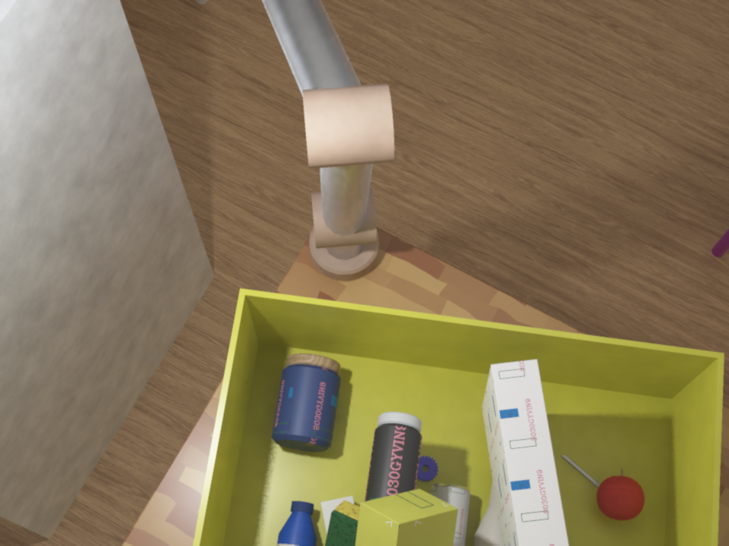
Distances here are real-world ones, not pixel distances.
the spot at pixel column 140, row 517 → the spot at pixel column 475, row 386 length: 1.6 ft
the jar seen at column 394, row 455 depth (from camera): 4.7 ft
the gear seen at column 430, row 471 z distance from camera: 5.1 ft
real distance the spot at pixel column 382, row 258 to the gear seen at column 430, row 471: 1.0 ft
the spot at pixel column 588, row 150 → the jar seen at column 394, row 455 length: 4.5 ft
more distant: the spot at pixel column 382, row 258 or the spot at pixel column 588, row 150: the spot at pixel column 588, row 150
